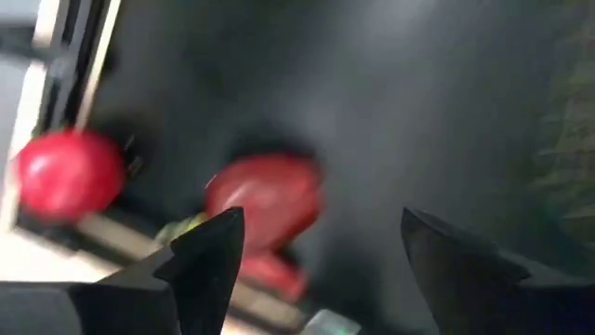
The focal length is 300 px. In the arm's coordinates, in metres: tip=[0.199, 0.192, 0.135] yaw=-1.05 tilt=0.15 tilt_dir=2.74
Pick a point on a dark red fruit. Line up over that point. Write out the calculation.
Dark red fruit: pixel (265, 201)
Spot straight below the gripper: (334, 118)
Offset right in the image ≈ -0.047 m
Offset up in the image ≈ -0.048 m
Image right, in the arm's axes = (cos(yaw), sin(yaw)) = (cos(-1.05), sin(-1.05)) = (0.498, -0.867)
Image up, in the arm's axes = (-sin(yaw), cos(yaw)) = (0.867, 0.498)
Move = offset right · image right + offset up · image up = -0.047 · (0.498, -0.867) + (-0.048) · (0.867, 0.498) = (-0.065, 0.017) m
Target = tip + move = (0.199, 0.192) + (-0.065, 0.017) = (0.134, 0.209) m
Distance to move = √((-0.065)² + 0.017²) = 0.067 m
Lined up before the move (within 0.02 m)? 0.067 ≥ 0.02, so no
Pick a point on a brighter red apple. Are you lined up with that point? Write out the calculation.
Brighter red apple: pixel (69, 172)
Spot straight below the gripper: (334, 118)
Offset right in the image ≈ -0.192 m
Offset up in the image ≈ -0.029 m
Image right, in the arm's axes = (cos(yaw), sin(yaw)) = (cos(-1.05), sin(-1.05)) = (0.498, -0.867)
Image up, in the arm's axes = (-sin(yaw), cos(yaw)) = (0.867, 0.498)
Move = offset right · image right + offset up · image up = -0.192 · (0.498, -0.867) + (-0.029) · (0.867, 0.498) = (-0.121, 0.152) m
Target = tip + move = (0.199, 0.192) + (-0.121, 0.152) = (0.078, 0.344) m
Distance to move = √((-0.121)² + 0.152²) = 0.194 m
Lined up (within 0.02 m)? 0.194 ≥ 0.02, so no
